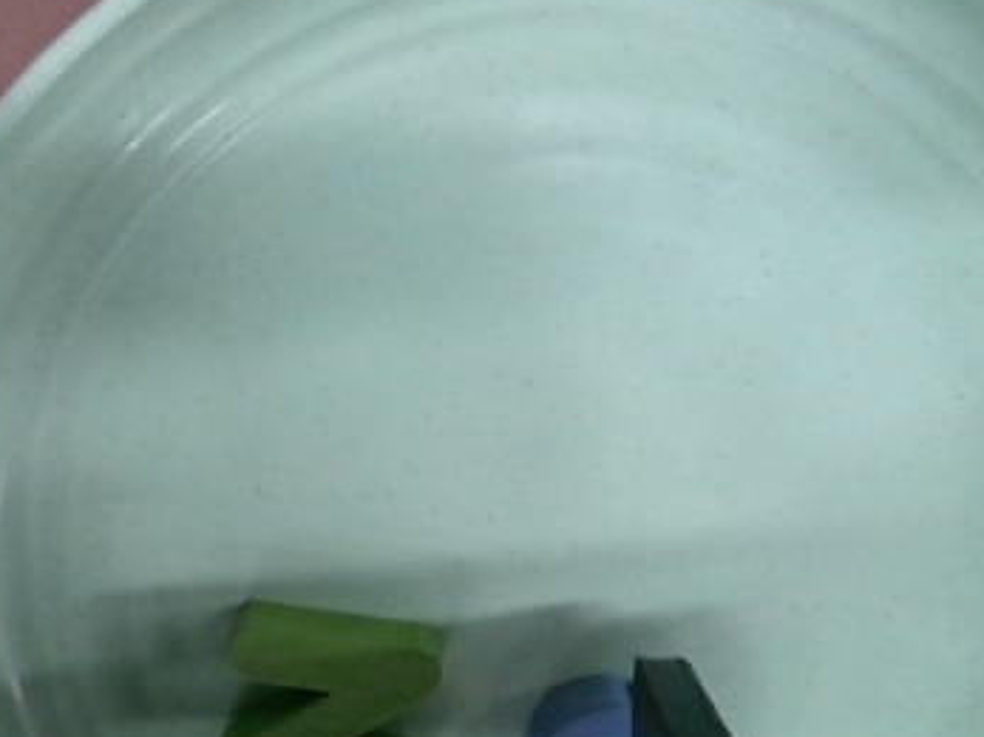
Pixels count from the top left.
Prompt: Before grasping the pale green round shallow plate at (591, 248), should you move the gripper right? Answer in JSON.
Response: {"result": true}

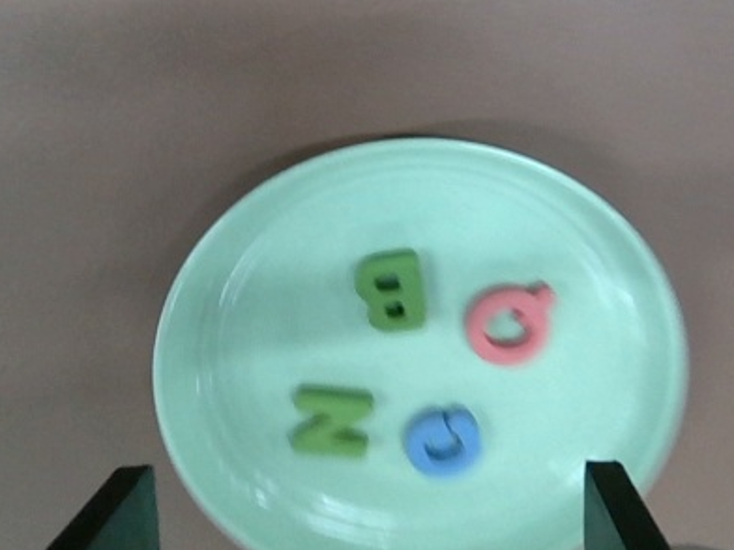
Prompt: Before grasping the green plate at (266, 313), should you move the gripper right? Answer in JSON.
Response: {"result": false}

